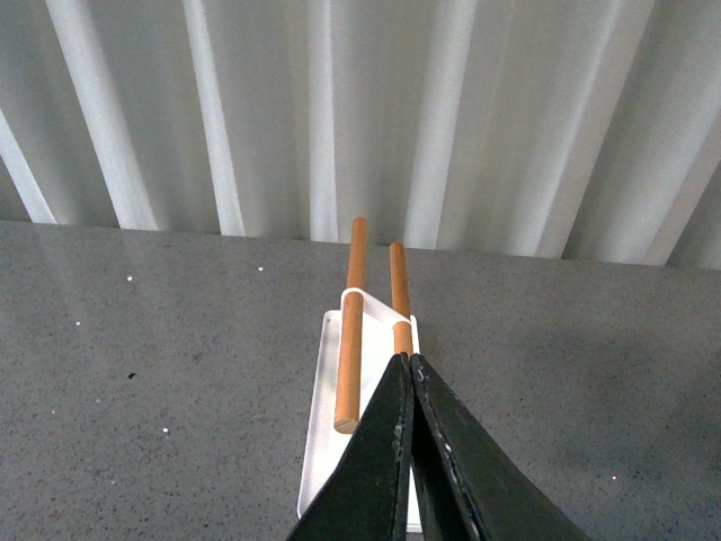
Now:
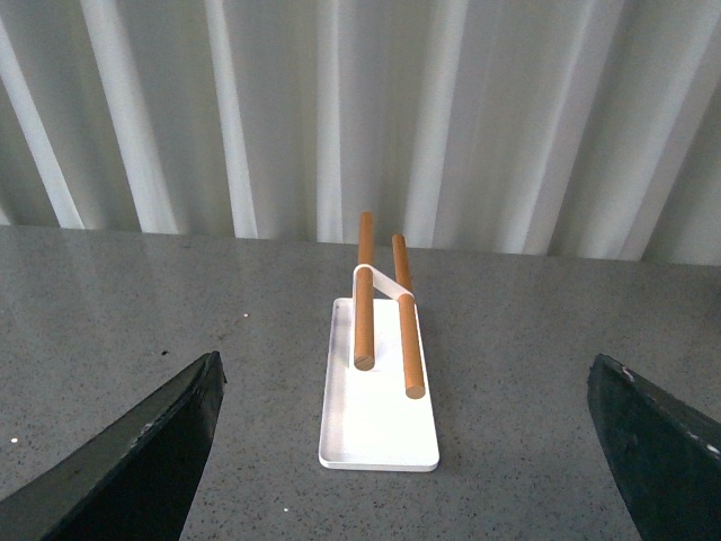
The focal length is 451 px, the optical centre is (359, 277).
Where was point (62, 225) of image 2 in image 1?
[32, 220]
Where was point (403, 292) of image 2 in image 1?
[399, 319]
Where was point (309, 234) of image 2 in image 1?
[301, 232]
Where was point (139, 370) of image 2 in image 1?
[100, 396]
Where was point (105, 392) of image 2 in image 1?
[59, 425]
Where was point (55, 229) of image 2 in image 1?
[25, 224]
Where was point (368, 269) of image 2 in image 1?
[358, 294]
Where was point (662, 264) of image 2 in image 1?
[690, 270]
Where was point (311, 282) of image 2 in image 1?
[301, 289]
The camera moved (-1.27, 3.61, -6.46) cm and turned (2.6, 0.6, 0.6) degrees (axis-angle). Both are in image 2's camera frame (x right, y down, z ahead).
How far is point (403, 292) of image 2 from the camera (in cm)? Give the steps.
Match in image 1: (399, 319)
Lens distortion: small
With the camera's turn undone = (399, 319) rotated by (-2.6, -0.6, -0.6) degrees = (395, 339)
Disparity in y = 339 − 292 = 47 px
Pixels from centre = 339 − 277 = 62 px
Depth = (focal length × move down − pixels from centre × move ahead) ÷ disparity = (451 × 3.61 − 62 × (-6.46)) ÷ 47 = (1628.11 − (-400.52)) ÷ 47 = 2028.63 ÷ 47 = 43.2 cm
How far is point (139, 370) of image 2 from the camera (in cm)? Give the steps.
Match in image 1: (100, 396)
Lens distortion: small
With the camera's turn undone = (100, 396) rotated by (-2.6, -0.6, -0.6) degrees = (92, 422)
Disparity in y = 422 − 370 = 52 px
Pixels from centre = 422 − 277 = 145 px
Depth = (focal length × move down − pixels from centre × move ahead) ÷ disparity = (451 × 3.61 − 145 × (-6.46)) ÷ 52 = (1628.11 − (-936.7)) ÷ 52 = 2564.81 ÷ 52 = 49.3 cm
